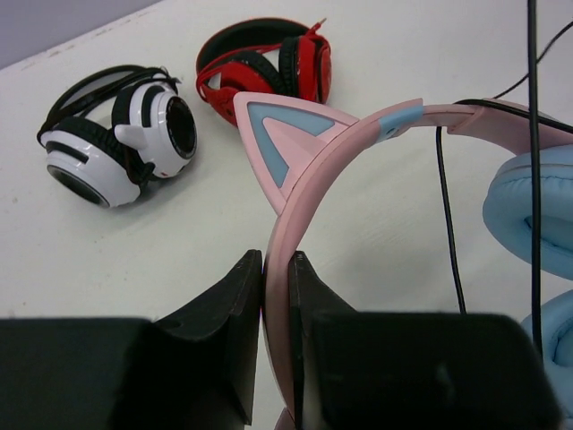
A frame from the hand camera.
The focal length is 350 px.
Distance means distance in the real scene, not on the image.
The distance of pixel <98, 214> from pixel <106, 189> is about three inches.
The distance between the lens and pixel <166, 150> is thirteen inches.
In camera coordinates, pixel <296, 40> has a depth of fifteen inches.
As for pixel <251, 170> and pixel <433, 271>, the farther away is pixel <251, 170>.
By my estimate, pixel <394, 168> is fifteen inches from the camera.
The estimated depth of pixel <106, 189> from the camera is thirteen inches.
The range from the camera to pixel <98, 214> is fifteen inches.
